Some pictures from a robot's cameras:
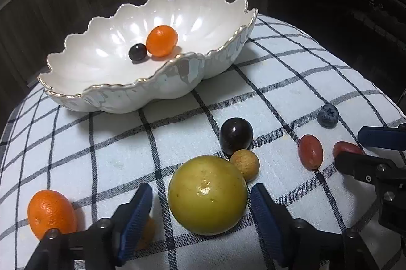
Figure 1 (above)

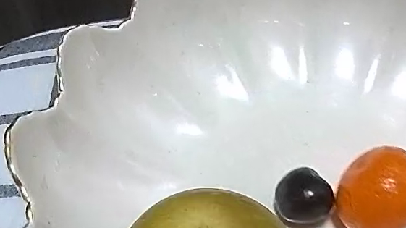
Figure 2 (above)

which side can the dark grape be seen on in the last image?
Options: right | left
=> right
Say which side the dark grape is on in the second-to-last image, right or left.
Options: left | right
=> left
